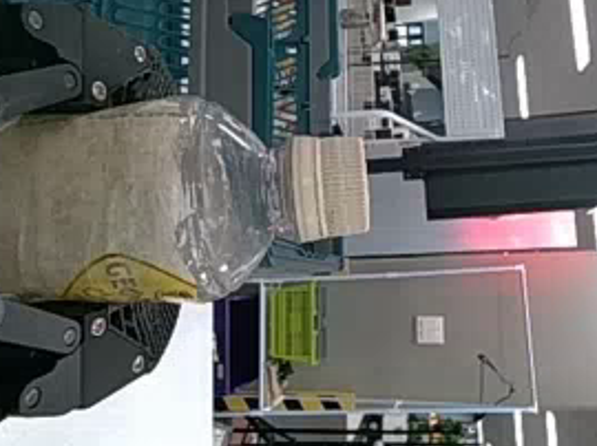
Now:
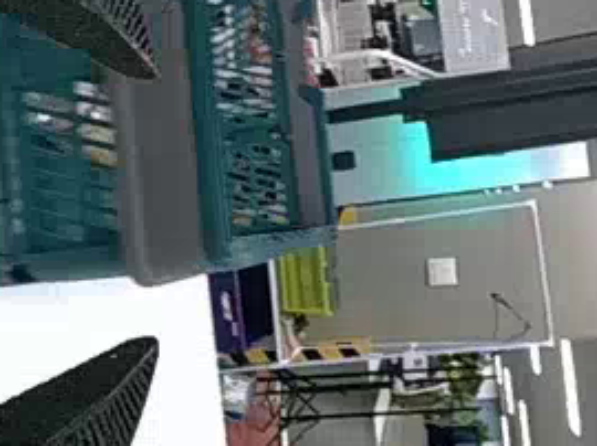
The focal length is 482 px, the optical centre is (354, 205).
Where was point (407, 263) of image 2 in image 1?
[396, 319]
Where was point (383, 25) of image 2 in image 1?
[386, 90]
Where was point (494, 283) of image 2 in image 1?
[480, 345]
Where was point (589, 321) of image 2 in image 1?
[575, 392]
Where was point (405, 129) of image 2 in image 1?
[405, 186]
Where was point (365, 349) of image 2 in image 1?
[348, 404]
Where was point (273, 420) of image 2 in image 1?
out of view
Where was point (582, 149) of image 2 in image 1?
[571, 219]
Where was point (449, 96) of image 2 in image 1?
[447, 158]
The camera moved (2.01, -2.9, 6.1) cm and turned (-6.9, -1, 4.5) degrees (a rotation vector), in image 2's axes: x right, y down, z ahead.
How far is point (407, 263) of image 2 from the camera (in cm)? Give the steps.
In image 1: (396, 319)
Lens distortion: small
With the camera's turn undone = (396, 319) rotated by (6.9, 1, -4.5) degrees = (410, 255)
Parallax in y = 255 − 263 = -8 px, too small to triangulate
Depth ≈ 226.4 cm
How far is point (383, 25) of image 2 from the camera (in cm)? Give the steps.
In image 1: (386, 90)
Lens distortion: small
With the camera's turn undone = (386, 90) rotated by (6.9, 1, -4.5) degrees = (384, 24)
Parallax in x = 384 − 383 = 1 px, too small to triangulate
Depth ≈ 939.7 cm
